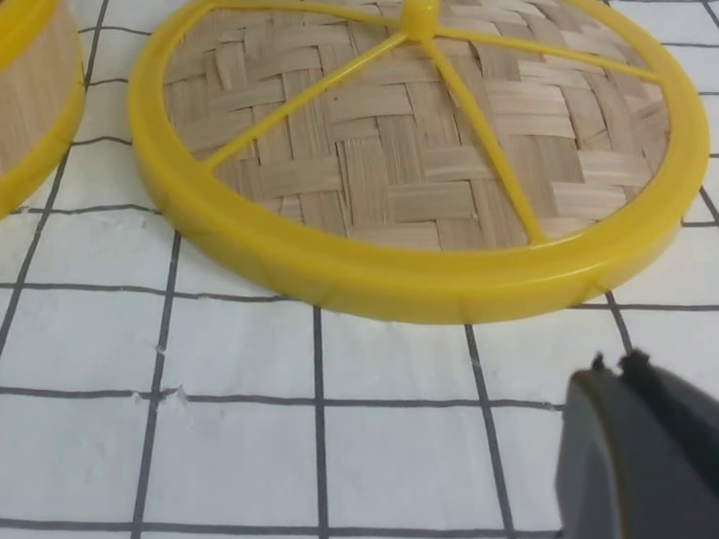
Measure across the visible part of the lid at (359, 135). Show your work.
True size ≈ 20.9 cm
Opposite edges: (132, 130), (705, 143)
Size in the image = √((705 - 132)² + (143 - 130)²) = 573 px
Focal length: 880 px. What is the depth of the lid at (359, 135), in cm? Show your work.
Depth = focal length · true size / size in the image = 880 · 20.9 / 573 = 32.1 cm
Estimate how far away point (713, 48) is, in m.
0.399
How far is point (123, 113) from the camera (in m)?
0.372
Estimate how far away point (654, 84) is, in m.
0.339
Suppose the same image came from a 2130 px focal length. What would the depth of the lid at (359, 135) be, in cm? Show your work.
Depth = focal length · true size / size in the image = 2130 · 20.9 / 573 = 77.7 cm
